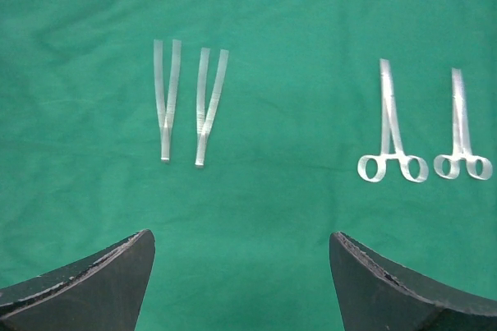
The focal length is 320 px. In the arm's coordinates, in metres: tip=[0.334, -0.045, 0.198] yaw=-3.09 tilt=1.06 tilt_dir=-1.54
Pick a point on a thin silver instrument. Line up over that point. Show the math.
Thin silver instrument: pixel (390, 123)
Where the gripper would land: (243, 247)
Error right in the picture ≈ 0.159 m
Error up in the picture ≈ 0.136 m
Picture right, in the arm's axes = (cos(yaw), sin(yaw)) = (cos(-3.09), sin(-3.09)) = (-0.999, -0.052)
Picture up, in the arm's axes = (-sin(yaw), cos(yaw)) = (0.052, -0.999)
Move = error right × picture right + error up × picture up = 0.159 × (-0.999, -0.052) + 0.136 × (0.052, -0.999) = (-0.152, -0.144) m
New position = tip + move = (0.334, -0.045) + (-0.152, -0.144) = (0.182, -0.189) m
Distance to move = √((-0.152)² + (-0.144)²) = 0.209 m
Lined up already (within 0.02 m)? 0.209 ≥ 0.02, so no
